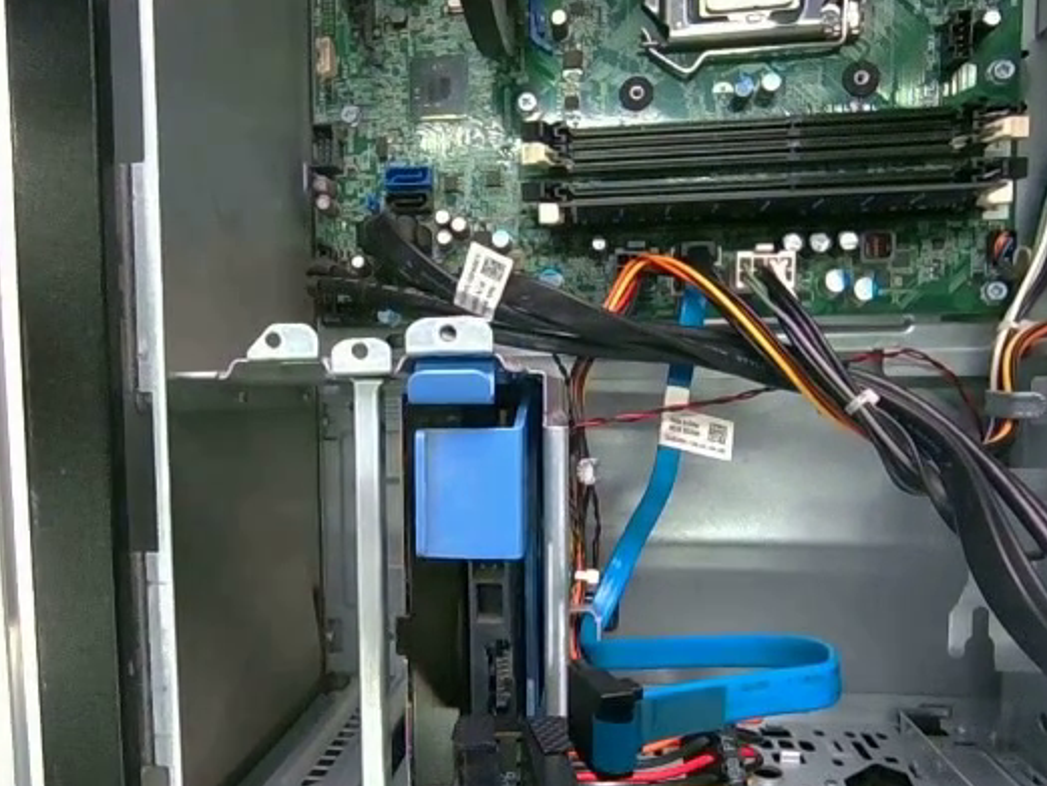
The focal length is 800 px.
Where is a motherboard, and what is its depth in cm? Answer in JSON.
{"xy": [573, 111], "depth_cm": 28.6}
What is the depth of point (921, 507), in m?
0.29
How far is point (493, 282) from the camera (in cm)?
22.5
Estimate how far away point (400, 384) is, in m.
0.17
